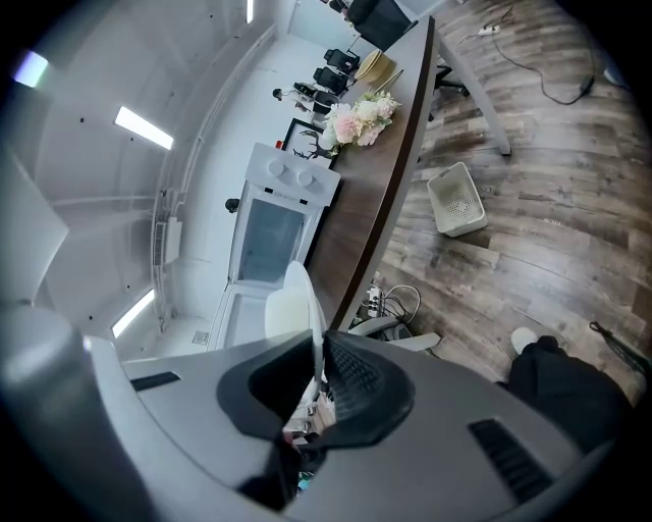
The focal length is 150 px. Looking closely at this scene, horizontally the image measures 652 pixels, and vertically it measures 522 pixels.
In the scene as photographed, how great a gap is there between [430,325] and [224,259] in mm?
4094

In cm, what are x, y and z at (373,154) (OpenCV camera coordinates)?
(10.9, -23.1, 30.0)

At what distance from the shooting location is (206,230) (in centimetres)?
309.8

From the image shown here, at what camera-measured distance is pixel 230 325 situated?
360mm

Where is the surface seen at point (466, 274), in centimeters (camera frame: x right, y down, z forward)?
(74.2, 9.0, 64.1)

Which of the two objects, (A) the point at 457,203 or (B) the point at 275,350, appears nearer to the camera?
(B) the point at 275,350

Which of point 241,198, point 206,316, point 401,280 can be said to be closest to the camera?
point 241,198

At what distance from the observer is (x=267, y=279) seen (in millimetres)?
549

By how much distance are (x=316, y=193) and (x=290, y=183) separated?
0.242ft

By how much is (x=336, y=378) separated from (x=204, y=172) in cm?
423.0

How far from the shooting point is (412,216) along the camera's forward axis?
1054 millimetres

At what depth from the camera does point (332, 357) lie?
9.2 cm

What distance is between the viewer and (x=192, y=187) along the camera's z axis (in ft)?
8.765

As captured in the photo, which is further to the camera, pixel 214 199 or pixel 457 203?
pixel 214 199

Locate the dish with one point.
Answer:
(290,301)

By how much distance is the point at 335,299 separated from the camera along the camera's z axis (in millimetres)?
325

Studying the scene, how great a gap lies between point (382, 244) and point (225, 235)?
12.787ft

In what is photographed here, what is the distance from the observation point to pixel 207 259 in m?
3.284
